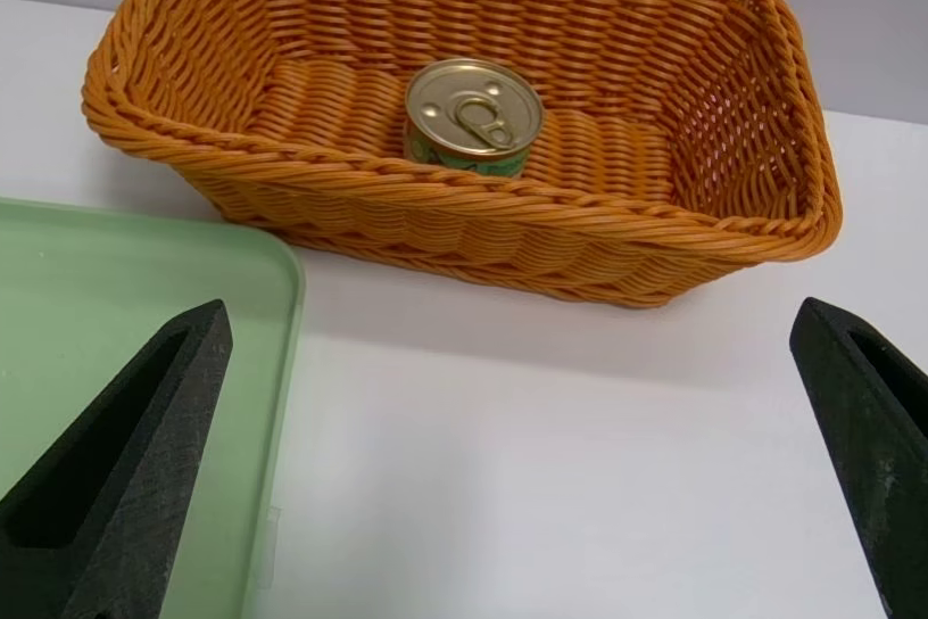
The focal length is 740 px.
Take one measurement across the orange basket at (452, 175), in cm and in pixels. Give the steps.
Actual span ≈ 29.6 cm
Edge pixels: (107, 29), (833, 167)
Apparent span = √((833 - 107)² + (167 - 29)²) = 739 px
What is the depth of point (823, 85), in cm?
45.5
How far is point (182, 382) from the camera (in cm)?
9.7
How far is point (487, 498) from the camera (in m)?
0.297
